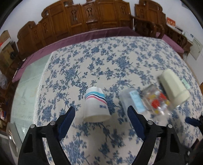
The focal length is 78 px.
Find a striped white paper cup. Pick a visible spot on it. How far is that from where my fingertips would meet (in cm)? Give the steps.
Where the fingertips would meet: pixel (101, 106), depth ≈ 13.1 cm
Striped white paper cup: pixel (95, 104), depth ≈ 17.9 cm
Forward = object depth - fingertip depth = 17.9 - 13.1 = 4.8 cm
Right of the fingertips ≈ -1.3 cm
Down from the fingertips ≈ 0.7 cm
Distance = sqrt(forward^2 + right^2 + down^2) = sqrt(4.8^2 + (-1.3)^2 + 0.7^2) = 5.0 cm
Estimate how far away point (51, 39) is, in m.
0.869
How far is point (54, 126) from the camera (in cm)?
6.5
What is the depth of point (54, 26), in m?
0.743
